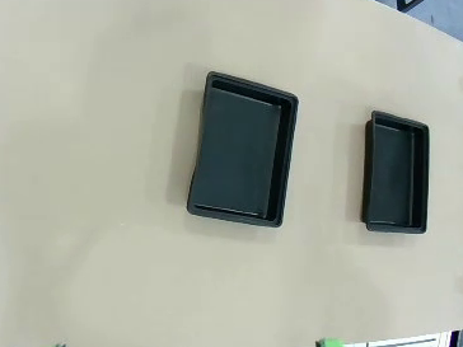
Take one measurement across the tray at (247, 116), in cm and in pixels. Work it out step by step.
Physical size ~ 12.6 cm
Edges: (200, 143), (289, 157)
Apparent size = sqrt((289 - 200)**2 + (157 - 143)**2) = 90 px
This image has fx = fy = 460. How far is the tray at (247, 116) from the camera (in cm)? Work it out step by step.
Depth = focal length * physical size / apparent size = 460 * 12.6 / 90 = 64.4 cm
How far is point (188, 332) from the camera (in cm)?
60.9
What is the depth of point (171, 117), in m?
0.593
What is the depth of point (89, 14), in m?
0.551
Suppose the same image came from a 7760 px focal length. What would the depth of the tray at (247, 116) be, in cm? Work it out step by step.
Depth = focal length * physical size / apparent size = 7760 * 12.6 / 90 = 1086.4 cm
